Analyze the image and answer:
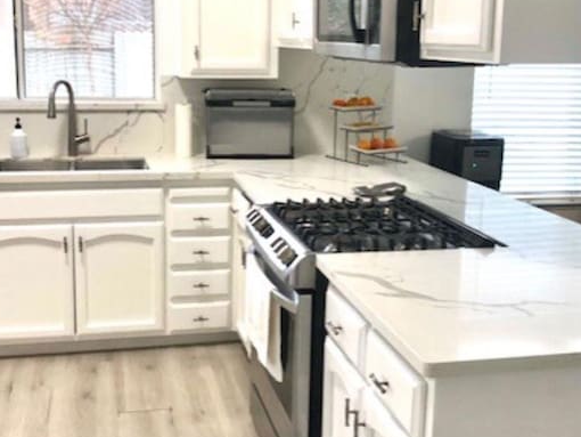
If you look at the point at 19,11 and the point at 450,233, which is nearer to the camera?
the point at 450,233

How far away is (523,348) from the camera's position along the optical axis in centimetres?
167

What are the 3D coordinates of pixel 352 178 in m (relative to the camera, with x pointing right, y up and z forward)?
(0.28, 0.18, 3.67)

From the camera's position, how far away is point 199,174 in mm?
3711

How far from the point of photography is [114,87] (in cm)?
423

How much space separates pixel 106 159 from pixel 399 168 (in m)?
1.46

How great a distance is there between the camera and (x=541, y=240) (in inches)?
102

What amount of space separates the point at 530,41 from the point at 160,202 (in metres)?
2.05

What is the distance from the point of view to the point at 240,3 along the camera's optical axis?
12.8 feet

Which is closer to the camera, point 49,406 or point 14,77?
point 49,406

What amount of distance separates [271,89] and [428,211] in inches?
61.4

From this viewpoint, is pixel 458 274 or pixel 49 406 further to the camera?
pixel 49 406

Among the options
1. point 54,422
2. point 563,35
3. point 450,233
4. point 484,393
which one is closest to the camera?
point 484,393

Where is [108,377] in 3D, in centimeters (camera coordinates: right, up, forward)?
(-80, -70, 360)

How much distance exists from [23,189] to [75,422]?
105 centimetres

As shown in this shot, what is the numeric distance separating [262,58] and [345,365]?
7.21 feet

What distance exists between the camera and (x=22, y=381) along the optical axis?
3.53 metres

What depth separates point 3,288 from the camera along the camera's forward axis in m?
3.64

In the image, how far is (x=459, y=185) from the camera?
353cm

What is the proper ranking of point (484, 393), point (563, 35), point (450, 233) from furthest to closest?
point (450, 233) > point (563, 35) > point (484, 393)

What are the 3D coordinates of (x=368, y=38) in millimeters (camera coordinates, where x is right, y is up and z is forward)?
(262, 605, 2740)

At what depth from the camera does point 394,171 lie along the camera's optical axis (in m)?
3.85

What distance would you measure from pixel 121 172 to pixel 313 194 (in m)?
0.91
